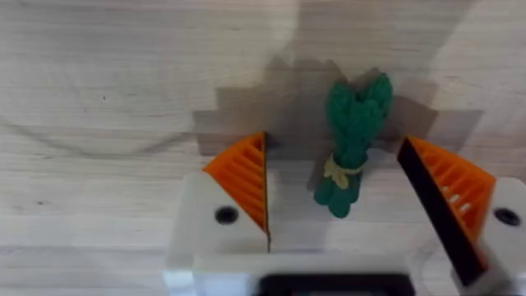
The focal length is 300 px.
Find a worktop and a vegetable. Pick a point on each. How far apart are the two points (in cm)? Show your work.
Worktop: at (123, 74), depth ~ 16.4 cm
Vegetable: at (352, 144), depth ~ 17.0 cm
Offset across the image ~ 13.2 cm
Depth offset = 17.0 - 16.4 = 0.6 cm
Straight-line distance = sqrt(offset across the image**2 + depth offset**2) = sqrt(13.2**2 + 0.6**2) = 13.2 cm
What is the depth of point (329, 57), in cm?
16.0
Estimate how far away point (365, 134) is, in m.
0.16
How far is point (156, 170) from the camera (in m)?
0.20
